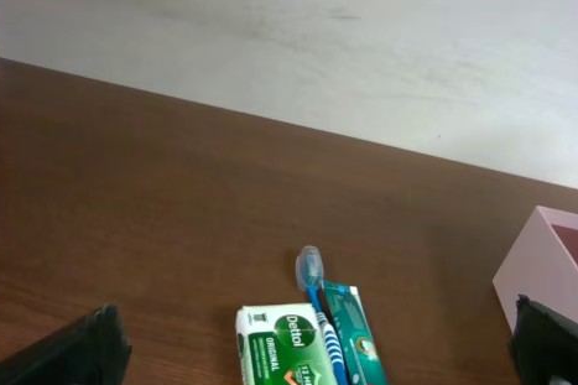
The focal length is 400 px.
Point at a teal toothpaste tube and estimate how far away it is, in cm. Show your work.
Location: (364, 367)
Opposite edges: (343, 347), (371, 338)
Span in the image = √((371 - 343)² + (347 - 338)²) = 29 px
Actual span ≈ 2.1 cm
Depth = focal length · actual span / span in the image = 400 · 2.1 / 29 = 29.0 cm
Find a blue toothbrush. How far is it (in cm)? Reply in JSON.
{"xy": [310, 269], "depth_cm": 33.0}
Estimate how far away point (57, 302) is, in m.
0.278
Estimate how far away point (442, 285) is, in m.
0.378
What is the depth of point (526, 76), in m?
0.558
